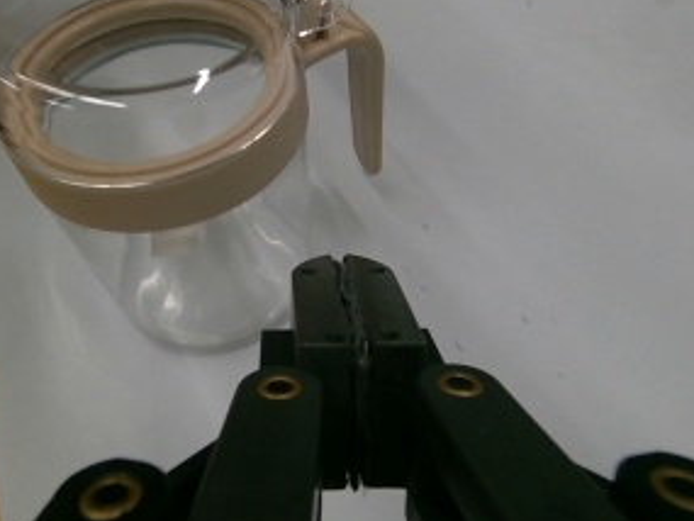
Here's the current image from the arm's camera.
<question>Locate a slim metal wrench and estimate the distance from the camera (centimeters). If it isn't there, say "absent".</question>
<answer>absent</answer>
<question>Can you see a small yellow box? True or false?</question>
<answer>false</answer>
